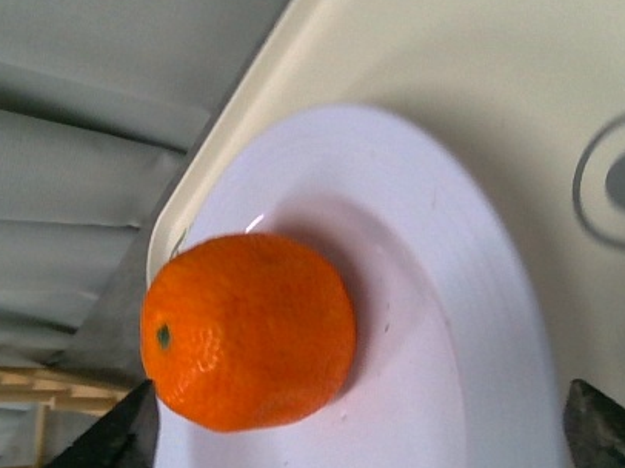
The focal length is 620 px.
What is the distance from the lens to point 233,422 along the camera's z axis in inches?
7.84

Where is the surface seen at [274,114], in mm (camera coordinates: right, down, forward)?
(-20, -63, 325)

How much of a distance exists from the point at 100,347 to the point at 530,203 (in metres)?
0.34

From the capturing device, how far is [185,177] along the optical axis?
368 mm

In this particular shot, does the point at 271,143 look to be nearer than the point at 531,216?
No

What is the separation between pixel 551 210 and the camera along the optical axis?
187 mm

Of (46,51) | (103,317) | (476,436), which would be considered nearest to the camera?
(476,436)

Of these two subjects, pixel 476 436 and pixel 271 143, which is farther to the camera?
pixel 271 143

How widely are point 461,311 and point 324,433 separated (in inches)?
3.46

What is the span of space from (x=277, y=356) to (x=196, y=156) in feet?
0.72

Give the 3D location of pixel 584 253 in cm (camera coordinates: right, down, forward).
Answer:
(7.7, 0.6, 17.6)

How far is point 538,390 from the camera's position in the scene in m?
0.15

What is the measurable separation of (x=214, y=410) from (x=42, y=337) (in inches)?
15.99

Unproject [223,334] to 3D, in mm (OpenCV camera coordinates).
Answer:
(-28, 32, 195)

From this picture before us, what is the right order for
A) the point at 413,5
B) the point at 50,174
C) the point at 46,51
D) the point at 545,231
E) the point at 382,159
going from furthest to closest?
1. the point at 50,174
2. the point at 46,51
3. the point at 413,5
4. the point at 382,159
5. the point at 545,231

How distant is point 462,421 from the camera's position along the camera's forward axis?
189 mm

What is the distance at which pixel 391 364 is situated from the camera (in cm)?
21.7

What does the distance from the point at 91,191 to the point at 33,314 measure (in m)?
0.17

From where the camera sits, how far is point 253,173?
0.953 ft

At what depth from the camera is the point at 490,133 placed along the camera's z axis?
0.699ft

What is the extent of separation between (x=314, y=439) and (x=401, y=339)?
56 mm

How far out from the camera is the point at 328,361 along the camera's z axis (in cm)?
21.4
